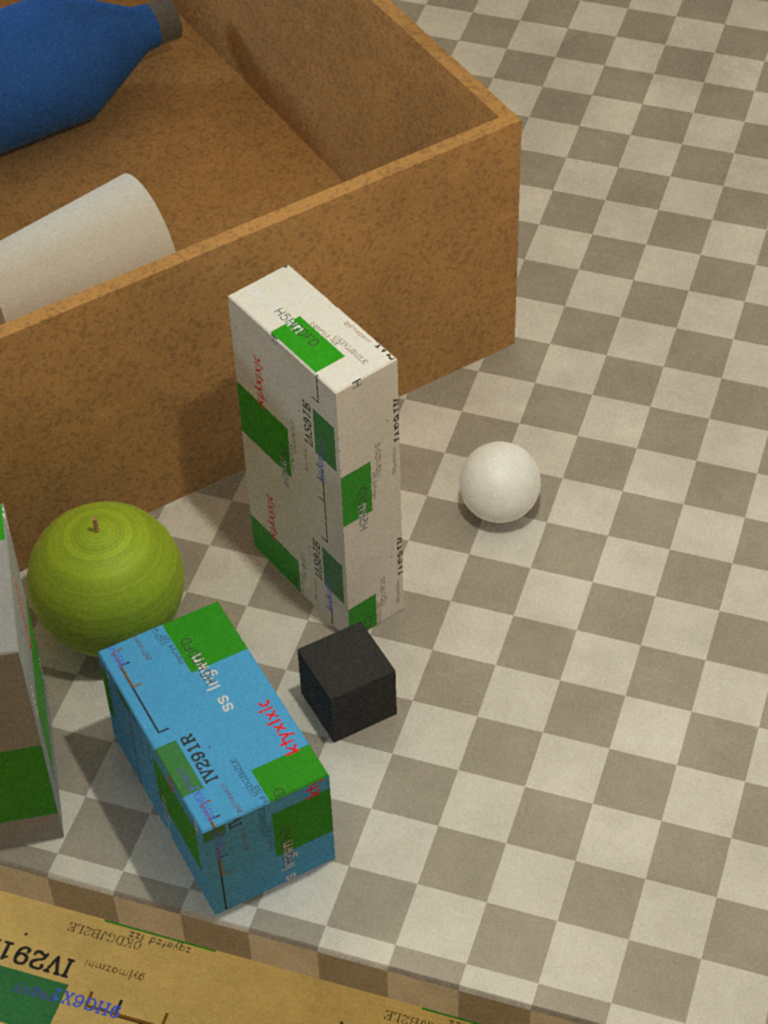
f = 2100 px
- What distance is the ball at (x=499, y=482) from the camera at?
Options: 2.440 m | 1.158 m | 0.549 m | 5.145 m
- 1.158 m
- which is deeper the spot at pixel (x=321, y=574) or the spot at pixel (x=171, y=90)
Options: the spot at pixel (x=171, y=90) | the spot at pixel (x=321, y=574)
- the spot at pixel (x=171, y=90)
- how far away is the box at (x=320, y=447) from the camera in this shot
Options: 3.507 m | 1.040 m | 0.567 m | 1.910 m
- 1.040 m
- Of the spot at pixel (x=234, y=197) and the cube at (x=347, y=681), which is a longer way from the camera?
Options: the cube at (x=347, y=681) | the spot at pixel (x=234, y=197)
- the spot at pixel (x=234, y=197)
- What's the distance to the spot at pixel (x=291, y=92) from the camera position?
Options: 0.995 m | 0.500 m | 1.403 m | 0.706 m
- 1.403 m
- Camera-to-spot at pixel (x=721, y=823) range?
Options: 1.053 m | 1.814 m
- 1.053 m
